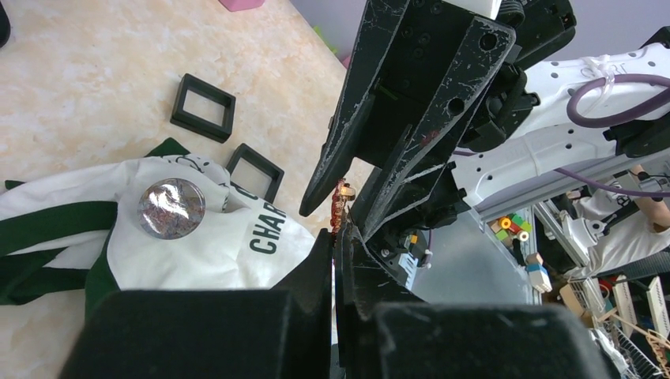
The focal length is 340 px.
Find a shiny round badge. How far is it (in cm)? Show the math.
Position in the image: (171, 208)
Opposite edges: (171, 178), (171, 239)
Apparent size = 239 - 178 = 61 px
Real size ≈ 4.3 cm
Distance = focal length · real size / apparent size = 340 · 4.3 / 61 = 24.0 cm
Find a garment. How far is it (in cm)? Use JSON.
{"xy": [634, 241], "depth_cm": 126.8}
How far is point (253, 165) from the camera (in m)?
0.461
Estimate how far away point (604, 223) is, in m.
1.340
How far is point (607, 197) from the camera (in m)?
1.287
